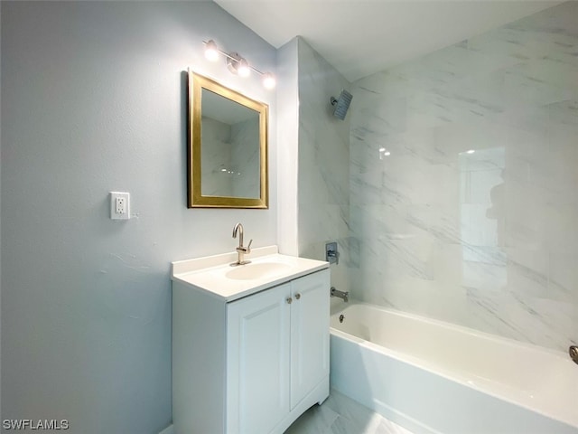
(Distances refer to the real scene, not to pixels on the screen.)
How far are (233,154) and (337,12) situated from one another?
110 cm

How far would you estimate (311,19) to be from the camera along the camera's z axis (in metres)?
1.55

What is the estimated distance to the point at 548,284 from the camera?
1.49m

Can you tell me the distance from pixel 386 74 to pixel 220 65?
1470mm

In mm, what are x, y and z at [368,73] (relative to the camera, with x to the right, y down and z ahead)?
(732, -1311, 2172)

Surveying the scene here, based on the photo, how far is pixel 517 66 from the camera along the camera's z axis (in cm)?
157

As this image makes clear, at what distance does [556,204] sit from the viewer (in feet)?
4.80

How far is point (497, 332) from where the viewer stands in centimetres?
166

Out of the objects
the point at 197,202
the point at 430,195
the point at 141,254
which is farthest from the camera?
the point at 430,195

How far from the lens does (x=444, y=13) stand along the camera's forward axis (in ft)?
4.91

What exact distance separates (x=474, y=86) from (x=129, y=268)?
2.46 meters

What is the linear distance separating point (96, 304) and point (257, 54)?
1763 millimetres

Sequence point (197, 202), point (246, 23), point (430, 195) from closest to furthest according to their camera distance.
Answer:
point (197, 202)
point (246, 23)
point (430, 195)

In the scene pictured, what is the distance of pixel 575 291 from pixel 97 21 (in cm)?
285

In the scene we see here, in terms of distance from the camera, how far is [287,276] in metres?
1.18

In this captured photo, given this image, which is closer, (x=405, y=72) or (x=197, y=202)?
(x=197, y=202)

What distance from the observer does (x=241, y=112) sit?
5.10ft

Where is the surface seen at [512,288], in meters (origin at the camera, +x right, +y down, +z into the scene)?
(1.51, 0.48, 1.60)

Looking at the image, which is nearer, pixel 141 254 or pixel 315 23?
pixel 141 254

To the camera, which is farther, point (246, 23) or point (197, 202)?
point (246, 23)

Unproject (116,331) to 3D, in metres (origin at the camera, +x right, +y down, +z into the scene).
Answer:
(-0.76, 0.50, 1.05)

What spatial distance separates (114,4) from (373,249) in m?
2.28

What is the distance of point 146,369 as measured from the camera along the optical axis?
1.14m
